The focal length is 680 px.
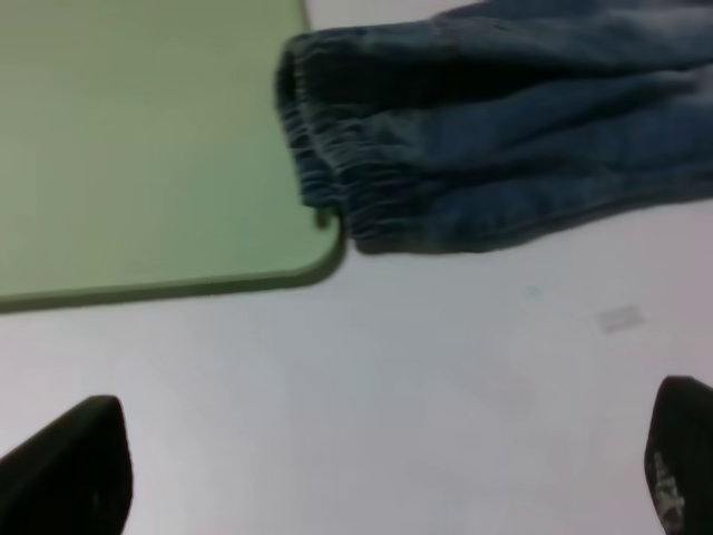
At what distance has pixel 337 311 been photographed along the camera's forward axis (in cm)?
39.0

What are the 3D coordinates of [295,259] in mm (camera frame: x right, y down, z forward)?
(-37, -4, 401)

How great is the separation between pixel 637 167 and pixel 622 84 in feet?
0.179

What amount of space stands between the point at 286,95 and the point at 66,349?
0.193 metres

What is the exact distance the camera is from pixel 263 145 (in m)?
0.445

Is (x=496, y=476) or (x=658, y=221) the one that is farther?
(x=658, y=221)

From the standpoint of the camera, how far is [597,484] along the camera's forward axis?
1.146 ft

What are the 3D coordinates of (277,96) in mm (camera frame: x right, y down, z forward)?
(-49, -104, 417)

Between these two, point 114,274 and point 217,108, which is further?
point 217,108

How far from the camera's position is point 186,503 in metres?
0.332

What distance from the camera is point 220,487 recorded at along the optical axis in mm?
336

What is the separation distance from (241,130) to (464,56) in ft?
0.500

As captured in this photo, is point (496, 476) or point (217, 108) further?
point (217, 108)

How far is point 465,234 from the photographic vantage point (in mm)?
413

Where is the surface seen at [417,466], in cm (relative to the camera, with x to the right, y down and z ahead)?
(3.0, 10.2, 34.7)

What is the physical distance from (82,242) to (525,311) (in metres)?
0.262

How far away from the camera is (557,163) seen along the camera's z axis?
43.1 centimetres

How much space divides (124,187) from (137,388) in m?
0.132

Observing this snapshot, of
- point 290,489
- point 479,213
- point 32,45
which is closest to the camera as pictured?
point 290,489

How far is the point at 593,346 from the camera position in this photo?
388 millimetres

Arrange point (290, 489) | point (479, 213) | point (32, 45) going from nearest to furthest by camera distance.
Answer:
point (290, 489)
point (479, 213)
point (32, 45)

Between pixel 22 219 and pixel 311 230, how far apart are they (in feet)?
0.562

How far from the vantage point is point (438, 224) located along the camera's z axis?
1.346 ft
